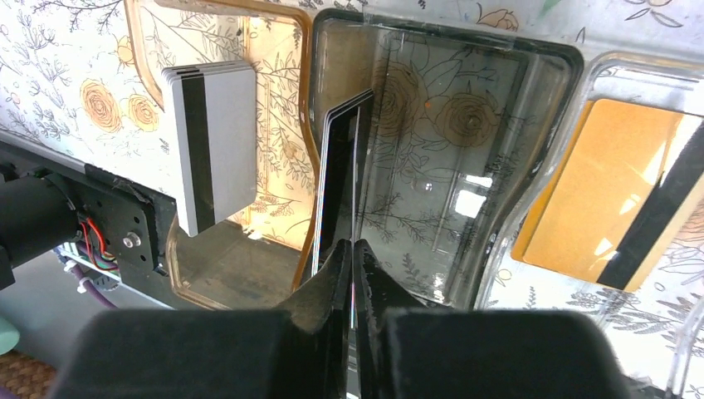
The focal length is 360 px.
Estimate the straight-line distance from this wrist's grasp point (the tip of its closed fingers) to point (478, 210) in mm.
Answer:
80

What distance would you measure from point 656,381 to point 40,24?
44.6 centimetres

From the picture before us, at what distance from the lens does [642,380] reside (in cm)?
20.1

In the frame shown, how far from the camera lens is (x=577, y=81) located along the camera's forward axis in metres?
0.151

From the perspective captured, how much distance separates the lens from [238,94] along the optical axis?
0.187m

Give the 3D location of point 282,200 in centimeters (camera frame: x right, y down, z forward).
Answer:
(-4.8, -0.2, 23.5)

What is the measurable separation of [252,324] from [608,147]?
0.176m

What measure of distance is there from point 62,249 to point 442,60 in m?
0.417

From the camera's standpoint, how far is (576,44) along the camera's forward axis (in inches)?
5.74

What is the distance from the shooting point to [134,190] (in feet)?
0.928

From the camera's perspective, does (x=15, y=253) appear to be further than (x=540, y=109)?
Yes

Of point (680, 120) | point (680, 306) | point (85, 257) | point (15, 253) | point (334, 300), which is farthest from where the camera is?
point (85, 257)

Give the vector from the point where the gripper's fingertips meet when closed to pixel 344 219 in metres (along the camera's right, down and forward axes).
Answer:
(-0.005, -0.011, 0.024)

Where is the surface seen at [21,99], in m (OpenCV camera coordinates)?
(-0.269, -0.084, 0.286)

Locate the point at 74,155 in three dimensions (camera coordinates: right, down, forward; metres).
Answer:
(-0.232, -0.040, 0.293)

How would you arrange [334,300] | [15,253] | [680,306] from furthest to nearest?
[15,253], [680,306], [334,300]

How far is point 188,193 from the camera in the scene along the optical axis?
180mm

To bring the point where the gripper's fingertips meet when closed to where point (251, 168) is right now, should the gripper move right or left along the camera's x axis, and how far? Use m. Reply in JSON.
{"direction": "left", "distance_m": 0.062}

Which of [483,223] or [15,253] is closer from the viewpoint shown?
[483,223]

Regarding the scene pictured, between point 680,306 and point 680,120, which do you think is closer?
point 680,120

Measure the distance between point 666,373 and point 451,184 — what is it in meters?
0.157

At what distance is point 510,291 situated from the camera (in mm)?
206

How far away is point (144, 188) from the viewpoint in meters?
0.280

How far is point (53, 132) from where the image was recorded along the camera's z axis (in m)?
0.290

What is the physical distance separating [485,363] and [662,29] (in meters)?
0.168

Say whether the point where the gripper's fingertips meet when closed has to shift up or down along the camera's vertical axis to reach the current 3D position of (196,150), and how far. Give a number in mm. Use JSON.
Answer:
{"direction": "up", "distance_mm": 44}

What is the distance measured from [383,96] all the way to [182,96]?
0.095 m
